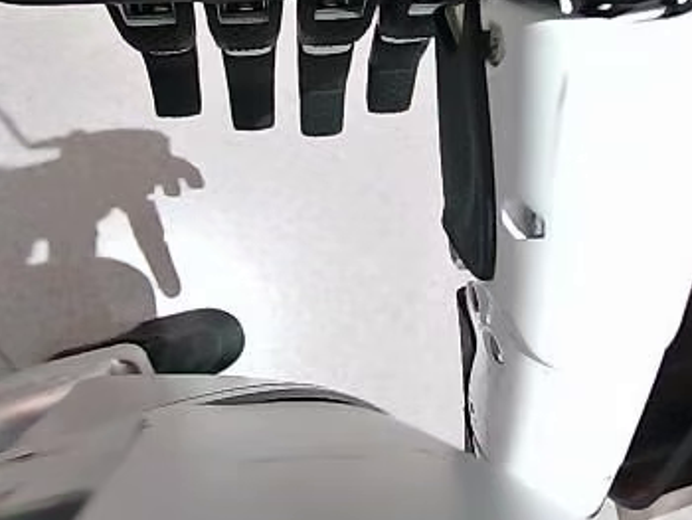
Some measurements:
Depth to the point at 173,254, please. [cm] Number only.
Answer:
47.3
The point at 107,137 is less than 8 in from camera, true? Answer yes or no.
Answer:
no
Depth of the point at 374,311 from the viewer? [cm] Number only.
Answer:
52.2
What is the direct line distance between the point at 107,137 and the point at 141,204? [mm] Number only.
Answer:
57
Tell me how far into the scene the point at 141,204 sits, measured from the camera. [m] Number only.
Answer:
0.465
